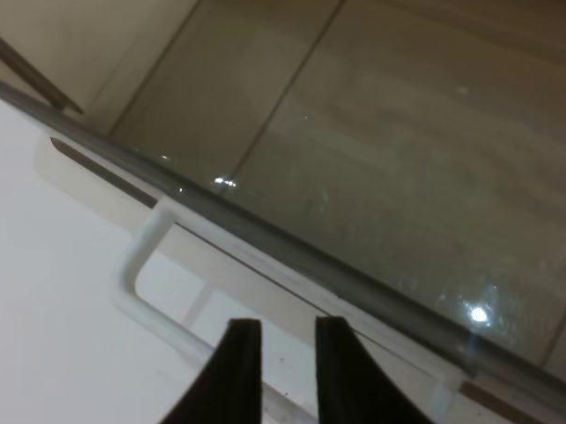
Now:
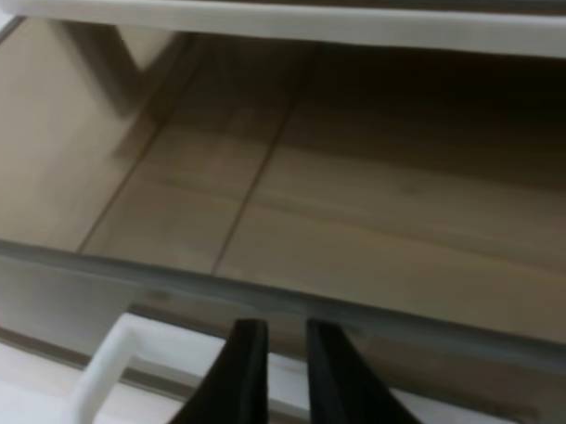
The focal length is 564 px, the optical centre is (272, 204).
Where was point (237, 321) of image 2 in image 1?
on the gripper
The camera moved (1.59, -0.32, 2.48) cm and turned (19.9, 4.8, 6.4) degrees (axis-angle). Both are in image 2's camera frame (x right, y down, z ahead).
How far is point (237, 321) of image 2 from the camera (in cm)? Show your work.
In image 1: it moves with the camera, so can't triangulate
Depth by eye ≈ 11.5 cm
